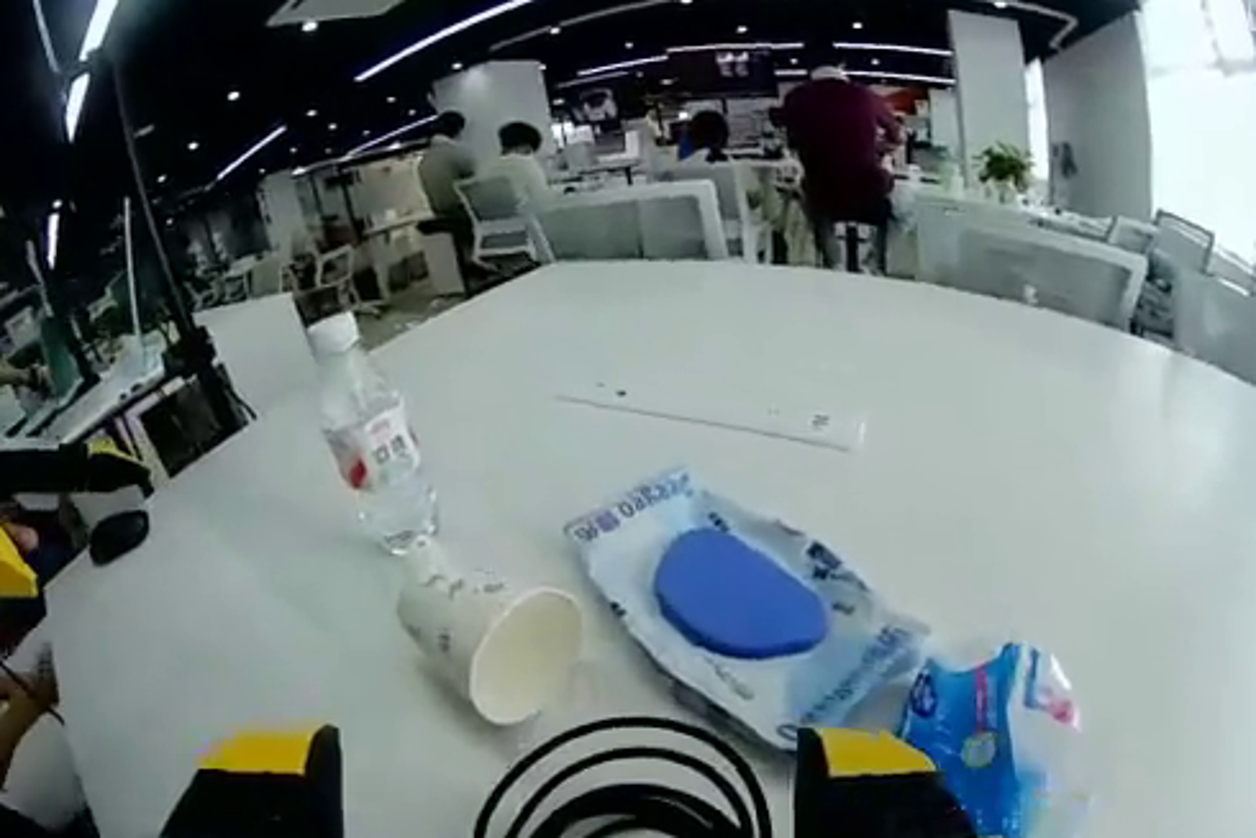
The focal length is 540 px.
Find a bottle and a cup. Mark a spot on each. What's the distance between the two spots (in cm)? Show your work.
Bottle: at (365, 416), depth ≈ 34.4 cm
Cup: at (501, 641), depth ≈ 24.9 cm
Offset in the image plane ≈ 15.8 cm
Depth offset = 34.4 − 24.9 = 9.5 cm
Distance = √(offset in the image plane² + depth offset²) = √(15.8² + 9.5²) = 18.4 cm
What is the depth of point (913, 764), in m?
0.075
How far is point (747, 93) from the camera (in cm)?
240.1
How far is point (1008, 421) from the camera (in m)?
0.396
